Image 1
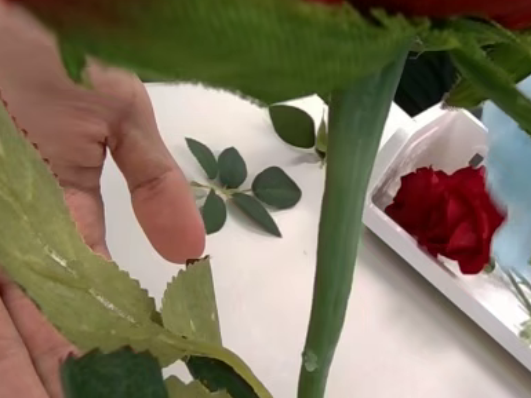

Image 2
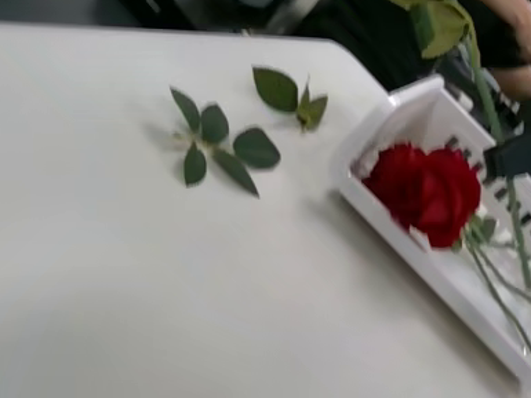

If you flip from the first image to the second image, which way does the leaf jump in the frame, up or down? up
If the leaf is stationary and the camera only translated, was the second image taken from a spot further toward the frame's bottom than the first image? yes
